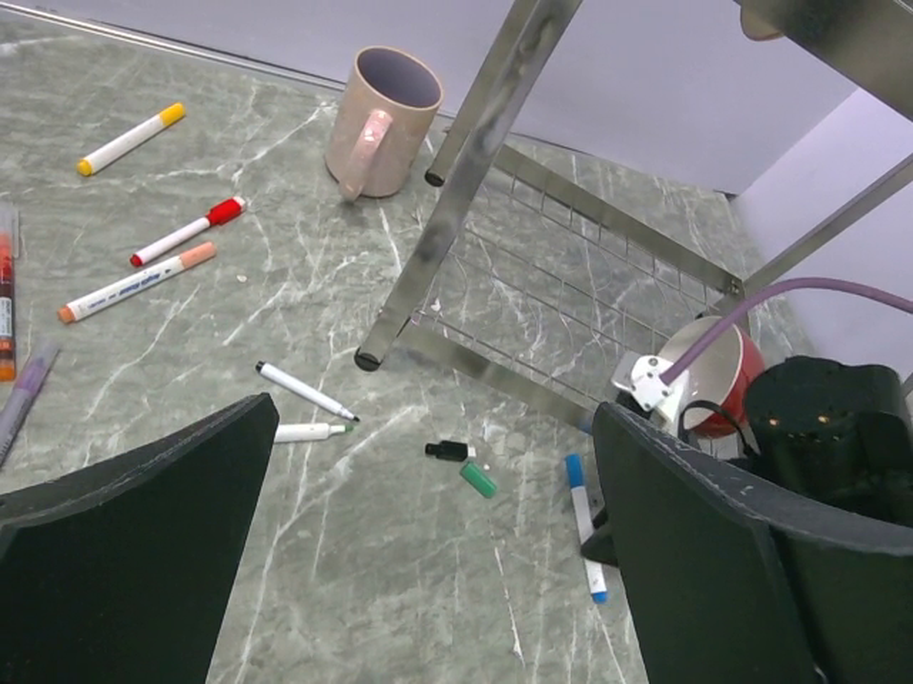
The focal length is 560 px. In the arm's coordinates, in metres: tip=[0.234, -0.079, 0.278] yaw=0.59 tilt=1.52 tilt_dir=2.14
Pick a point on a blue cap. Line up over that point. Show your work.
Blue cap: pixel (572, 462)
Where the gripper would land: (267, 603)
Error right in the image ≈ 0.237 m
Error up in the image ≈ 0.141 m
Image right, in the arm's axes = (cos(yaw), sin(yaw)) = (cos(0.59), sin(0.59)) = (0.831, 0.556)
Image up, in the arm's axes = (-sin(yaw), cos(yaw)) = (-0.556, 0.831)
Move = error right · image right + error up · image up = 0.237 · (0.831, 0.556) + 0.141 · (-0.556, 0.831) = (0.119, 0.249) m
Target = tip + move = (0.234, -0.079) + (0.119, 0.249) = (0.353, 0.170) m
Length of the move = √(0.119² + 0.249²) = 0.276 m
Lined up before moving (within 0.02 m)? 0.276 ≥ 0.02, so no
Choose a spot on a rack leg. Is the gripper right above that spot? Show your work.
Rack leg: pixel (445, 220)
Where the gripper would land: (267, 603)
Error right in the image ≈ 0.042 m
Error up in the image ≈ 0.201 m
Image right, in the arm's axes = (cos(yaw), sin(yaw)) = (cos(0.59), sin(0.59)) = (0.831, 0.556)
Image up, in the arm's axes = (-sin(yaw), cos(yaw)) = (-0.556, 0.831)
Move = error right · image right + error up · image up = 0.042 · (0.831, 0.556) + 0.201 · (-0.556, 0.831) = (-0.077, 0.190) m
Target = tip + move = (0.234, -0.079) + (-0.077, 0.190) = (0.157, 0.111) m
Length of the move = √((-0.077)² + 0.190²) = 0.205 m
Lined up (within 0.02 m)? 0.205 ≥ 0.02, so no
